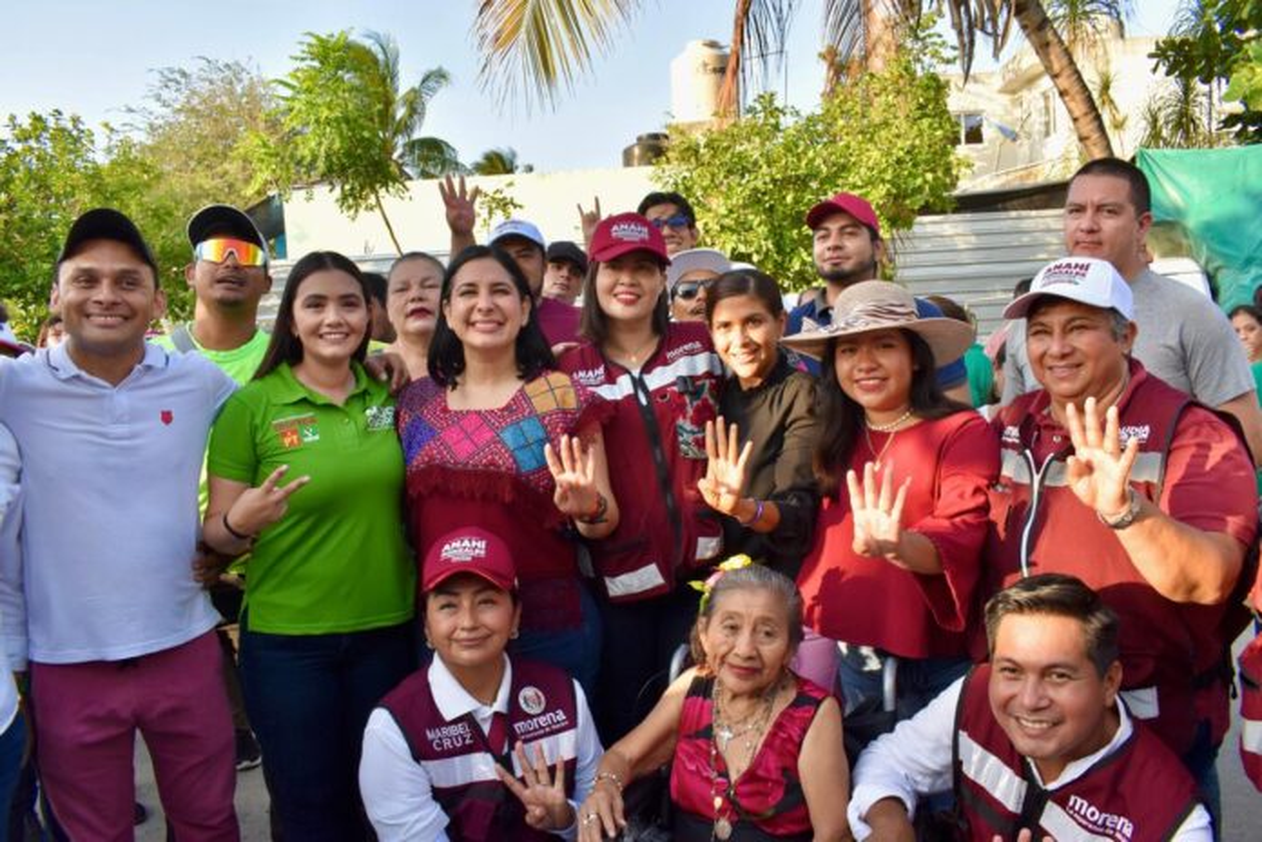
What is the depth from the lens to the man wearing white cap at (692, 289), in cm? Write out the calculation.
Edge pixels: (700, 248), (700, 321)
Real size across the line of sight ≈ 32.6 cm
Apparent size = 321 − 248 = 73 px
Focal length ≈ 1020 px
Distance = focal length × real size ÷ apparent size = 1020 × 32.6 ÷ 73 = 455.5 cm
